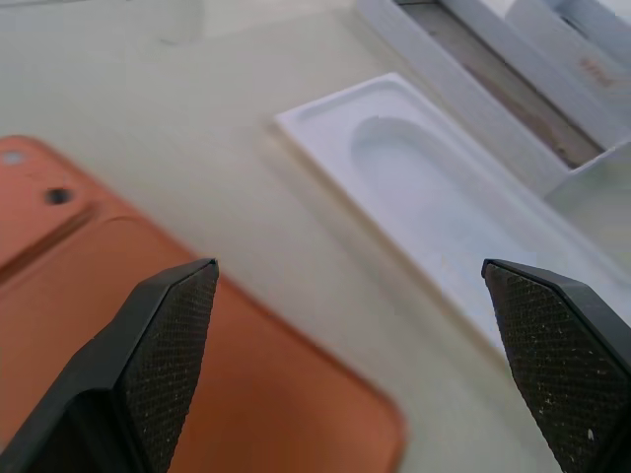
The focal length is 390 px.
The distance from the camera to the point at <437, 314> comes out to 16.2 cm.
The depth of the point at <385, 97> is 22.0 cm.
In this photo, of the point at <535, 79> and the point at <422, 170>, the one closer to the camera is the point at <422, 170>.
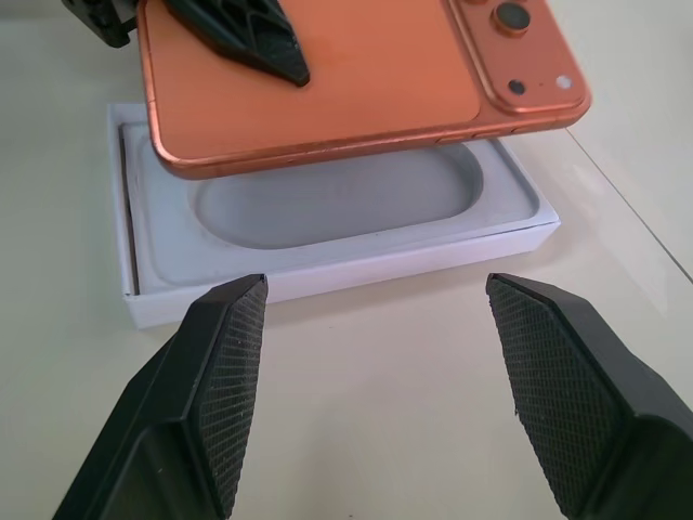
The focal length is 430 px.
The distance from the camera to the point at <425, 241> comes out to 19.0 cm.
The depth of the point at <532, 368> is 8.0 cm.
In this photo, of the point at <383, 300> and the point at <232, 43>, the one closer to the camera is the point at <232, 43>.
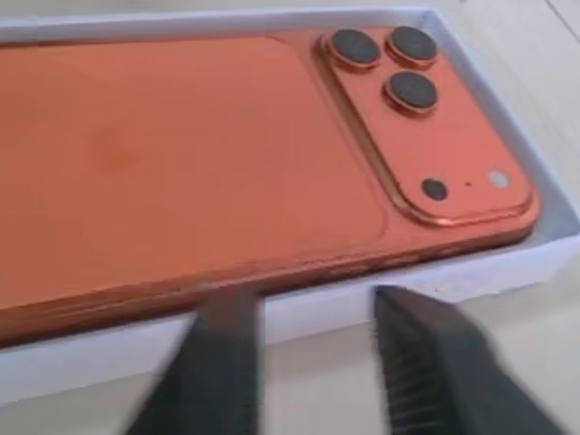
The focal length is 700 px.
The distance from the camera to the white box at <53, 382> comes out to 14.2 cm.
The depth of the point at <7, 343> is 13.2 cm.
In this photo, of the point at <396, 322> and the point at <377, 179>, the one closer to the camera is the point at <396, 322>.
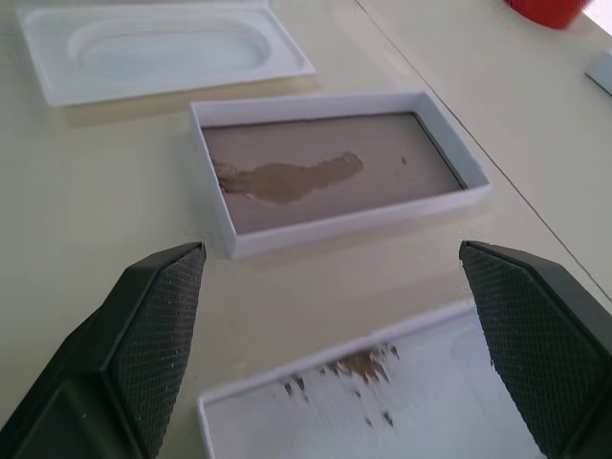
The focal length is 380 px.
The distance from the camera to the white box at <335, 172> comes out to 25.6 cm.
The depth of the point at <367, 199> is 25.1 cm.
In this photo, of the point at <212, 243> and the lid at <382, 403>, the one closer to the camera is the lid at <382, 403>.
